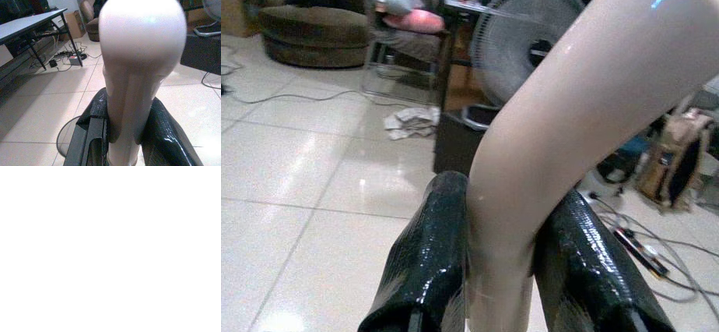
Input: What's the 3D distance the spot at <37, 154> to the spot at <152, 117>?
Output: 104.2 centimeters.
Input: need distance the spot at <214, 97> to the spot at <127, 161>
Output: 110.6 centimeters.
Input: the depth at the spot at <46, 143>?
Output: 92.9 centimeters.
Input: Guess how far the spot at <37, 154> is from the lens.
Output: 88.4 centimeters.
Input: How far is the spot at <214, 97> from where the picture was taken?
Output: 95.1 centimeters.
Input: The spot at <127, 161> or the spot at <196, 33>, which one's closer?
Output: The spot at <127, 161>.
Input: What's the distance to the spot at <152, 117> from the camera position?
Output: 6.8 centimeters.
